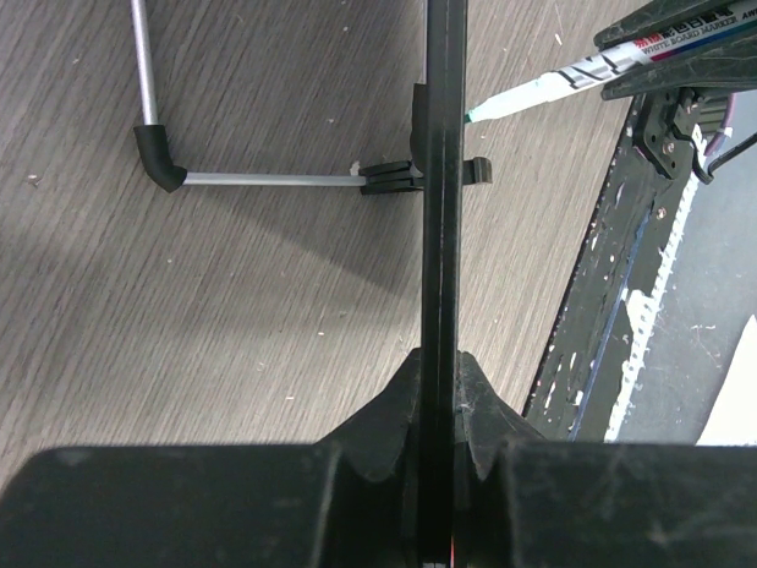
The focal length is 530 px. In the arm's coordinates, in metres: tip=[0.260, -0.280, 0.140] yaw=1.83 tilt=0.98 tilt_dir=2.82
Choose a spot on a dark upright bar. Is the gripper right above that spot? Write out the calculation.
Dark upright bar: pixel (443, 184)
Where the gripper would land: (269, 313)
Offset right in the image ≈ -0.042 m, after correcting for the viewing angle (in raw pixels, the point is right of the landing spot)
Offset up in the image ≈ 0.042 m
Image right, in the arm's axes = (cos(yaw), sin(yaw)) = (cos(1.83), sin(1.83)) = (-0.256, 0.967)
Image up, in the arm's axes = (-sin(yaw), cos(yaw)) = (-0.967, -0.256)
Move = offset right · image right + offset up · image up = -0.042 · (-0.256, 0.967) + 0.042 · (-0.967, -0.256) = (-0.030, -0.051) m
Target = tip + move = (0.260, -0.280) + (-0.030, -0.051) = (0.230, -0.331) m
Length of the move = √((-0.030)² + (-0.051)²) = 0.059 m
Lined up (within 0.02 m)? 0.059 ≥ 0.02, so no
